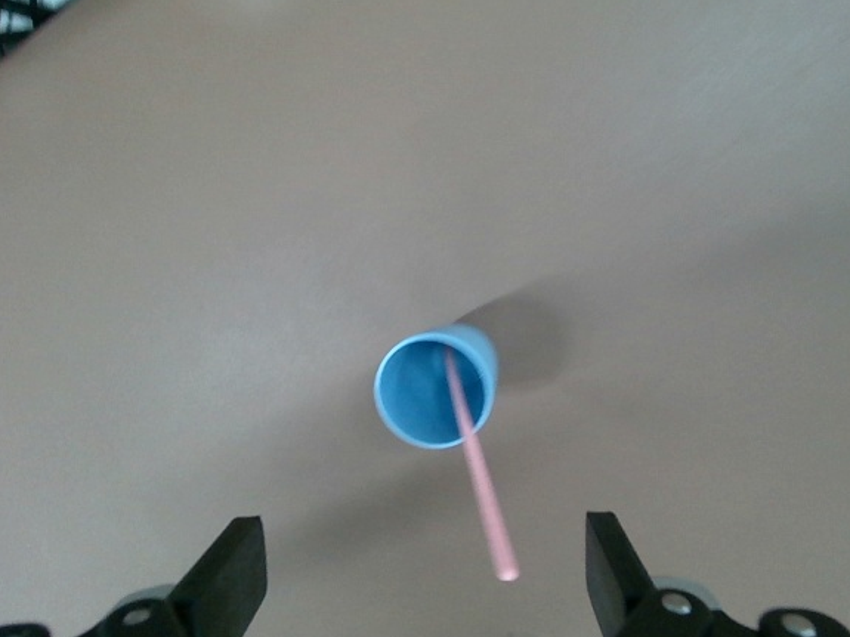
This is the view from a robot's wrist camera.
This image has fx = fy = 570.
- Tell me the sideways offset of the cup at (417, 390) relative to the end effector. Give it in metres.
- 0.023 m to the left
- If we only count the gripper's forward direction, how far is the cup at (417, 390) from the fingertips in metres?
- 0.281 m
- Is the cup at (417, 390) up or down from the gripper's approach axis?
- down
